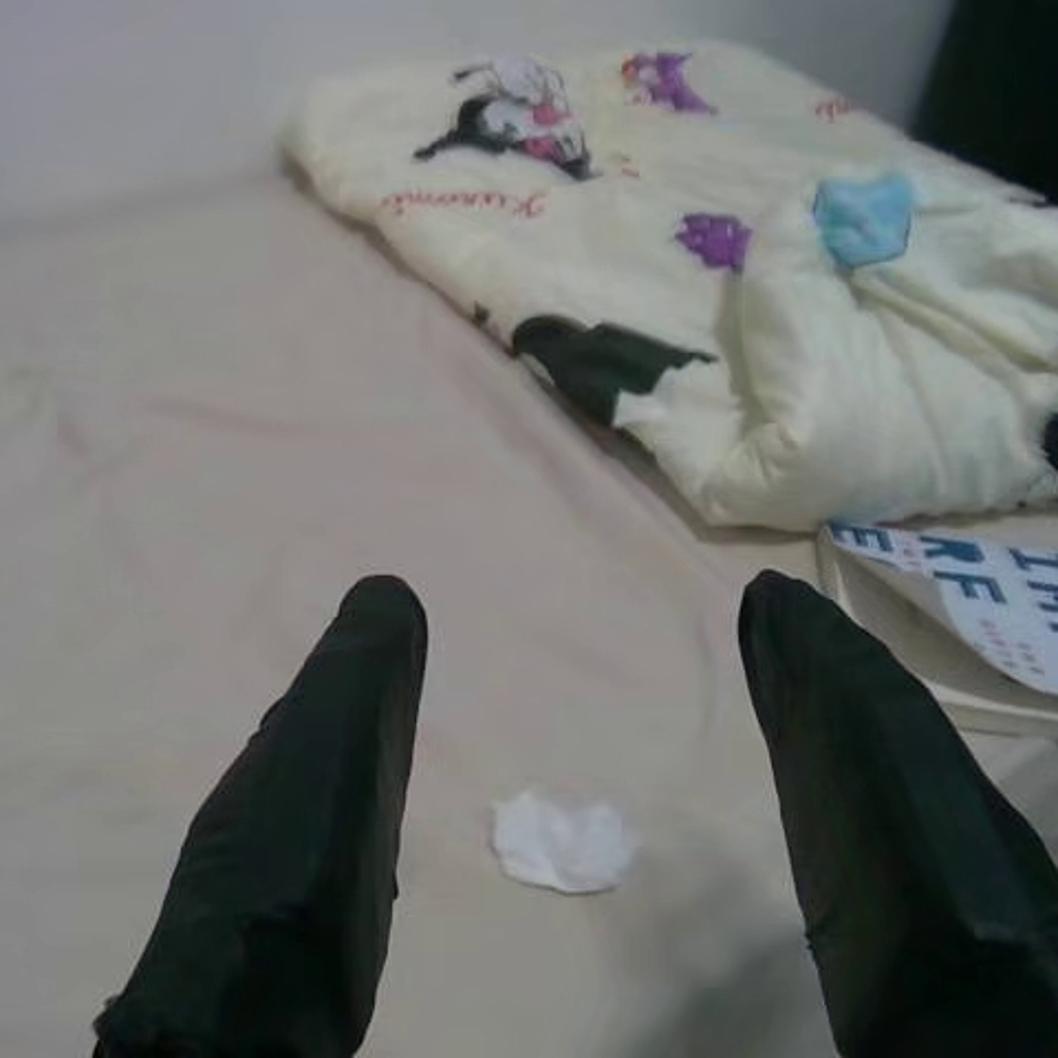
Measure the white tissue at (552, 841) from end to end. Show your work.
Physical span ≈ 7.4 cm
Opposite edges: (492, 832), (636, 854)
Span in pixels = √((636 - 492)² + (854 - 832)²) = 146 px
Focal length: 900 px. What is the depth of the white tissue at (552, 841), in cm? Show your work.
Depth = focal length × physical span / span in pixels = 900 × 7.4 / 146 = 45.6 cm
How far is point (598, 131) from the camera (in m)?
1.004
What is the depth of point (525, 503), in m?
0.626
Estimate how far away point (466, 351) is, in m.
0.747
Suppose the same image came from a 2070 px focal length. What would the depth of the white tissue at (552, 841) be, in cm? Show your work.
Depth = focal length × physical span / span in pixels = 2070 × 7.4 / 146 = 104.9 cm
